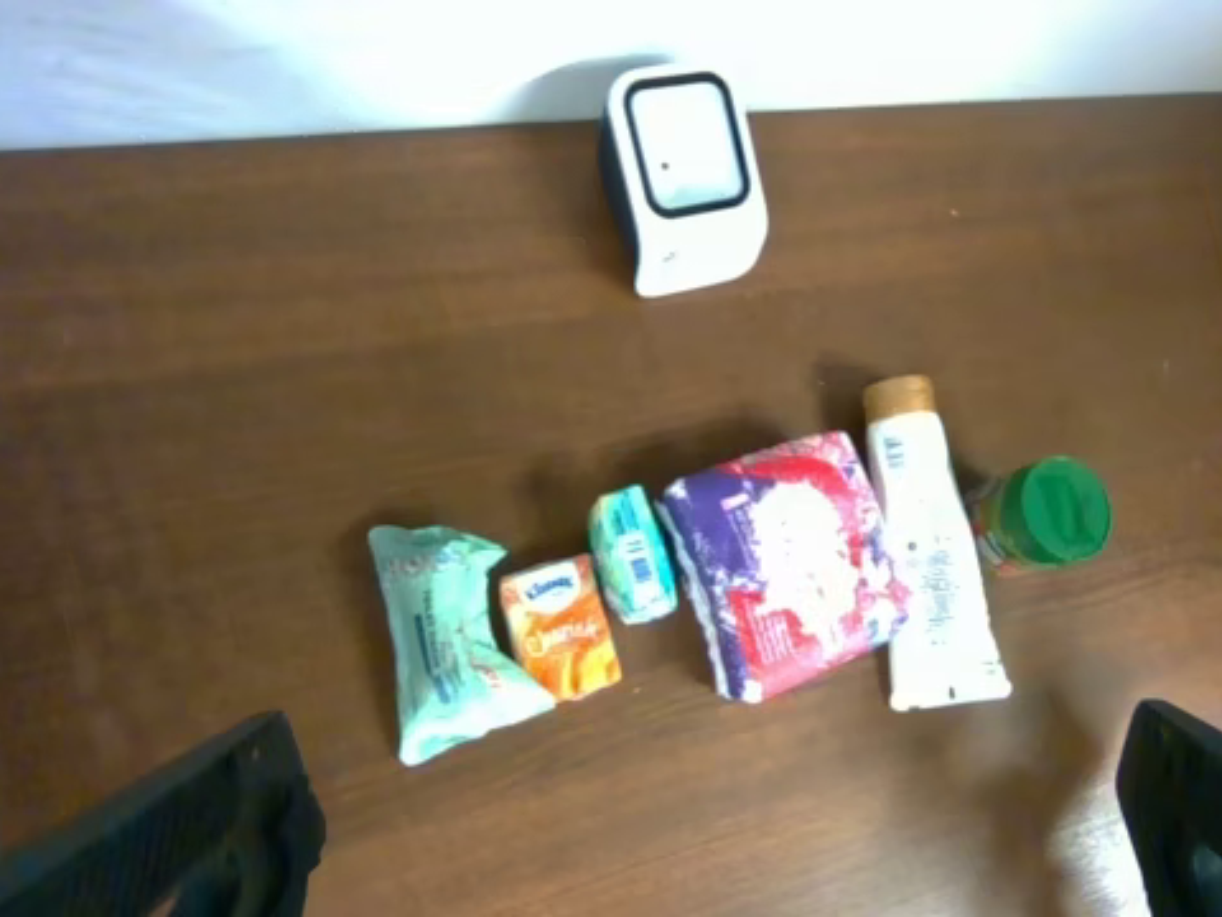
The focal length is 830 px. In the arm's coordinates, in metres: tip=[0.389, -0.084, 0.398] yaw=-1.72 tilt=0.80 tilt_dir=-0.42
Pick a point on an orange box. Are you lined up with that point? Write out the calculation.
Orange box: at (548, 594)
Spot straight below the gripper: (521, 727)
Gap right in the image ≈ 0.008 m
Gap up in the image ≈ 0.073 m
Image right, in the arm's axes = (cos(yaw), sin(yaw)) = (cos(-1.72), sin(-1.72)) = (-0.149, -0.989)
Image up, in the arm's axes = (-sin(yaw), cos(yaw)) = (0.989, -0.149)
Move = gap right × image right + gap up × image up = 0.008 × (-0.149, -0.989) + 0.073 × (0.989, -0.149) = (0.071, -0.019) m
Target = tip + move = (0.389, -0.084) + (0.071, -0.019) = (0.460, -0.103) m
Length of the move = √(0.071² + (-0.019)²) = 0.073 m
Lined up (within 0.02 m)? 0.073 ≥ 0.02, so no
